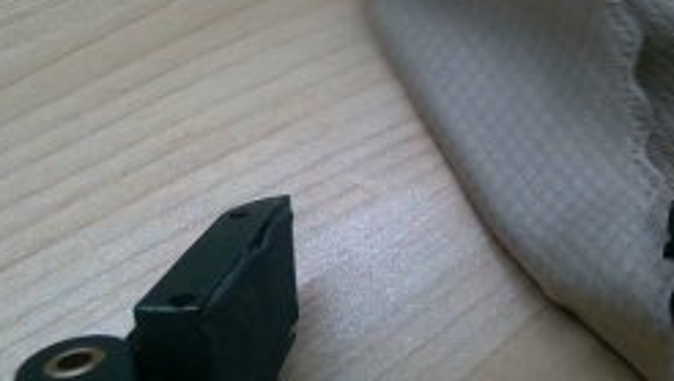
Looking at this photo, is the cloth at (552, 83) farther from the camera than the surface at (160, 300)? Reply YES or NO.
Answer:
YES.
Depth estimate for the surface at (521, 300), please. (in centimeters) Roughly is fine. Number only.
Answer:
10
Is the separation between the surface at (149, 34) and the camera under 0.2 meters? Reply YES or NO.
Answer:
YES.
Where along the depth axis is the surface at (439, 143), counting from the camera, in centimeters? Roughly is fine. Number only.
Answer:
12
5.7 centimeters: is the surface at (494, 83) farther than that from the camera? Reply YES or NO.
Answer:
YES.
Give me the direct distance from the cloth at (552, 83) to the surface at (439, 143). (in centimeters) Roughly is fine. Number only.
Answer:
3
